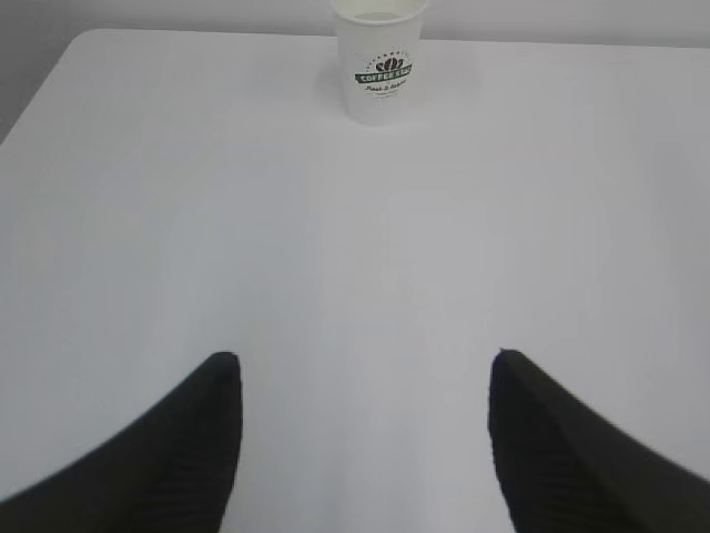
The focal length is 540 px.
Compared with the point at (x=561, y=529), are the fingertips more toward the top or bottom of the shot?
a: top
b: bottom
a

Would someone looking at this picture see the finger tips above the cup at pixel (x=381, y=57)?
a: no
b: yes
a

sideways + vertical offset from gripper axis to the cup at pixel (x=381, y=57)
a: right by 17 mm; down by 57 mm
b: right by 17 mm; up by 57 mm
b

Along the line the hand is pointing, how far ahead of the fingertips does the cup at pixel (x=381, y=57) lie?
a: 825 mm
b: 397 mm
b

